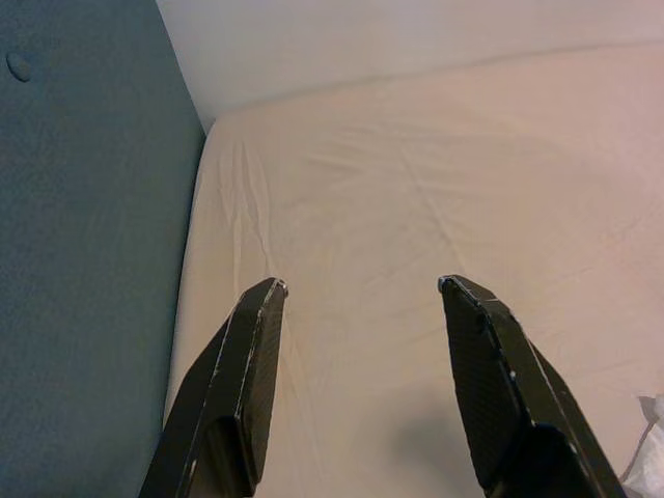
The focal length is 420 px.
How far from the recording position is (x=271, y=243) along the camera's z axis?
605 mm

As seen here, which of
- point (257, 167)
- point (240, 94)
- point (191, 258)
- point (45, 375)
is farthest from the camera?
point (240, 94)

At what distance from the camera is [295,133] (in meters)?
0.778

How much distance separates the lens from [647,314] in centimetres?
46.3

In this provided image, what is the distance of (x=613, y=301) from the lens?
47.9cm

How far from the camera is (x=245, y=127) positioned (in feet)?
2.625

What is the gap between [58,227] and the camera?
1.108 ft

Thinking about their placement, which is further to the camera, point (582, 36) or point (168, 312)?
point (582, 36)

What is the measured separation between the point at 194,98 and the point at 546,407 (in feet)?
2.872

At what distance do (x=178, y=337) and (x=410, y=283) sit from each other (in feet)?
0.969

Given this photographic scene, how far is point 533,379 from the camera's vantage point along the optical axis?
0.237 feet

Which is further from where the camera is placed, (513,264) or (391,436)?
(513,264)

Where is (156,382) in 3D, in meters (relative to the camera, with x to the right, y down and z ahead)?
(-0.198, 0.148, 0.468)

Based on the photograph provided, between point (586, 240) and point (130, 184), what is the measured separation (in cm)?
55.9

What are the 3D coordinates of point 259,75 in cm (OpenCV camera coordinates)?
(-14.7, -34.4, 83.2)

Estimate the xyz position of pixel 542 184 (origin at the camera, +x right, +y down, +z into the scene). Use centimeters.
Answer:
(30.2, -9.5, 61.1)

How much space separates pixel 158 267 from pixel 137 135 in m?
0.163

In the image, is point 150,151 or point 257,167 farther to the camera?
point 257,167

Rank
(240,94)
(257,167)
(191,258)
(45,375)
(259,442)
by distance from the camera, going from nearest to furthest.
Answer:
(259,442) → (45,375) → (191,258) → (257,167) → (240,94)

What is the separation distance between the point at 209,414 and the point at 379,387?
1.357 feet

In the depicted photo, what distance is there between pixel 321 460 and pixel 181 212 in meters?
0.405

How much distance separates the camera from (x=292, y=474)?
1.354ft

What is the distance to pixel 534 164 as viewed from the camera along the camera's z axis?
0.640 metres
